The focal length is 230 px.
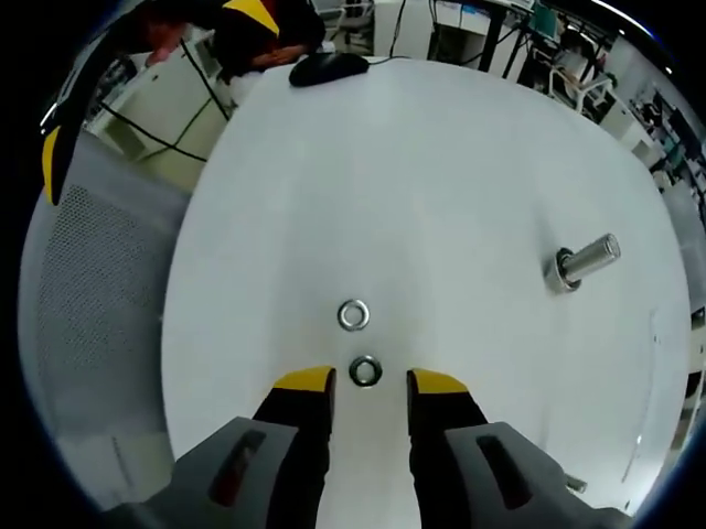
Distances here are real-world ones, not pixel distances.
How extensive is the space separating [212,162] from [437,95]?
0.274 meters

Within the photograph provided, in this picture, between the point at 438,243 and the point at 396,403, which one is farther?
the point at 438,243

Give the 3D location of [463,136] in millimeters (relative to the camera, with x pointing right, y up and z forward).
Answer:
(104, 137, 194)

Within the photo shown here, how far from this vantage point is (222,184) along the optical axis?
178 mm

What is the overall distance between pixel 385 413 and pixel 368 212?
13.5 cm

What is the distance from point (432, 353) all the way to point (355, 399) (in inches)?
2.14

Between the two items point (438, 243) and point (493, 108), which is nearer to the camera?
point (438, 243)

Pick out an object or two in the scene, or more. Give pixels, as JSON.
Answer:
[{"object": "upright bolt", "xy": [585, 262]}]

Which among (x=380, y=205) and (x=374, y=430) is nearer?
(x=374, y=430)

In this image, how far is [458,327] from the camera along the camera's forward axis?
136 millimetres

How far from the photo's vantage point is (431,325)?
0.451 feet

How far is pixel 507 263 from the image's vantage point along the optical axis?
150 mm

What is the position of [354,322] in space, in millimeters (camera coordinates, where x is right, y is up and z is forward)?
(-4, -32, 139)

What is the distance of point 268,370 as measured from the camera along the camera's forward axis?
5.08 inches

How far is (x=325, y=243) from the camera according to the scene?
0.513 ft

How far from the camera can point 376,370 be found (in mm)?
129

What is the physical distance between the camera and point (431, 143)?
18.8 cm

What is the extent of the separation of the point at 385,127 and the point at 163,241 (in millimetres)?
237
